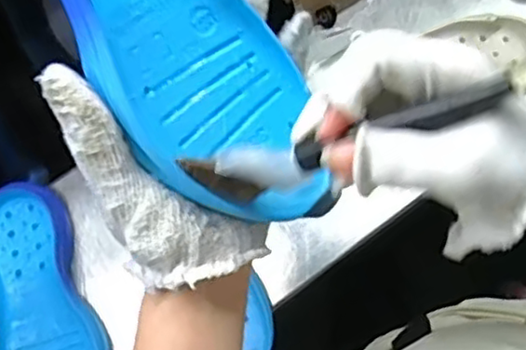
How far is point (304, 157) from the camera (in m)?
0.285
